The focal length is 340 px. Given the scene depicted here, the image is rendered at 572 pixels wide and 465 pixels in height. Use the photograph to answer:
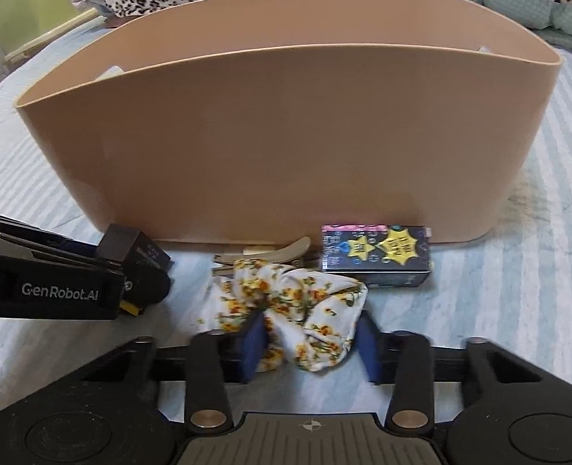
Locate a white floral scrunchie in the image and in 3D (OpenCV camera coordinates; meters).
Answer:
(308,309), at (0.009, 0.030, 0.131)

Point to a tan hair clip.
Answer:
[267, 255]

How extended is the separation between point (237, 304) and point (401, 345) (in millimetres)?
68

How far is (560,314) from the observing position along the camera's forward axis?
5.35 inches

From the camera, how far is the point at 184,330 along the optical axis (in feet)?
0.54

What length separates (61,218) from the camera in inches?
9.40

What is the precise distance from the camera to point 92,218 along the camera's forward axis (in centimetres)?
19.3

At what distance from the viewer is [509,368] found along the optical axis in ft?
0.23

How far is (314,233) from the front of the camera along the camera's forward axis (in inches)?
6.74

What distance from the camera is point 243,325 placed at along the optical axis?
11.3 centimetres

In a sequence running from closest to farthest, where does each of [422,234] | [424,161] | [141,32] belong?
1. [424,161]
2. [422,234]
3. [141,32]

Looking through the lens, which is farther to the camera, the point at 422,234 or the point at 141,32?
the point at 141,32

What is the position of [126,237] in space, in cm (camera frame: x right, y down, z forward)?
(-8.0, 0.2, 15.8)

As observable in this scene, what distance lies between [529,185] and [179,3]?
2.541ft

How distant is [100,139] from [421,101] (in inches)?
5.32

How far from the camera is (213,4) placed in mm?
248

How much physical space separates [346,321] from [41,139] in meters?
0.17

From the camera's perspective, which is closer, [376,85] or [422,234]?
[376,85]

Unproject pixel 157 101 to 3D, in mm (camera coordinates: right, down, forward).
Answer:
(-50, -50, 118)
